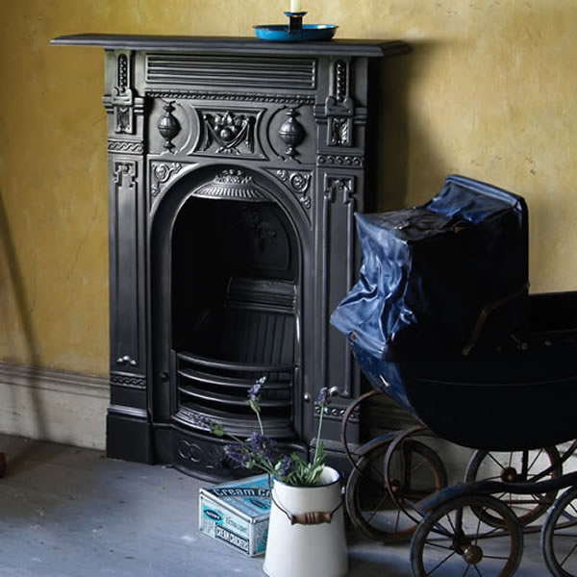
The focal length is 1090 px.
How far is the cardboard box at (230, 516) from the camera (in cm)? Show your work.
Edges: (253, 476), (253, 557)
True span: about 26.2 cm
Span in pixels = 557 - 476 = 81 px
Depth = focal length * true span / span in pixels = 1090 * 26.2 / 81 = 352.6 cm
